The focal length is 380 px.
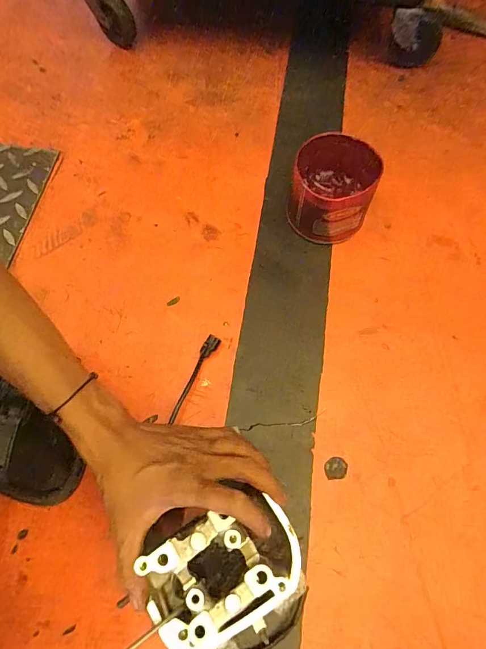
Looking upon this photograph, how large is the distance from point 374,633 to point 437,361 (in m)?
0.266

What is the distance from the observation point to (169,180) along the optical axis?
53.2cm

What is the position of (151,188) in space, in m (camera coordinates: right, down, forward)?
(-0.127, -0.188, 0.523)

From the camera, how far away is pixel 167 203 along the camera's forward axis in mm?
512

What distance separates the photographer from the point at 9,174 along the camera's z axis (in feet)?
1.749

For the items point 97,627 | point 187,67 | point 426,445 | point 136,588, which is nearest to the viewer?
point 136,588

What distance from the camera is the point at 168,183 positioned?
52.9 cm

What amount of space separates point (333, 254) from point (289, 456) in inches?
9.71

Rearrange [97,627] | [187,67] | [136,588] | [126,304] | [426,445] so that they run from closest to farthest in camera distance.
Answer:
[136,588] < [97,627] < [426,445] < [126,304] < [187,67]

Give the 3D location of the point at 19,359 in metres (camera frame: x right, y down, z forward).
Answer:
(-0.160, 0.025, 0.270)

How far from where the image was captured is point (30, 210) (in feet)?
1.670

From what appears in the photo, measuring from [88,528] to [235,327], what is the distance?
0.248 metres

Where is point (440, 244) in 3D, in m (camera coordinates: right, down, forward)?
(0.254, -0.103, 0.485)

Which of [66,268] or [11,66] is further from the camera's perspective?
[11,66]

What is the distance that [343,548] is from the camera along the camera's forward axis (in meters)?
0.349

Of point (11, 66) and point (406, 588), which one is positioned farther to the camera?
point (11, 66)

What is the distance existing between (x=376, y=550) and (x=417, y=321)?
0.813 ft

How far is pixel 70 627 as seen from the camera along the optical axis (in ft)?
1.091

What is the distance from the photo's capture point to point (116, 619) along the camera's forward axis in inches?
13.13

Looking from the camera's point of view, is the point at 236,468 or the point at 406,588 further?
the point at 406,588

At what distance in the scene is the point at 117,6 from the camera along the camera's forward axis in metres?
0.603

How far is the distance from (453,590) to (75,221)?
58.1 cm

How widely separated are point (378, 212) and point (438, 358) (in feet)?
0.657
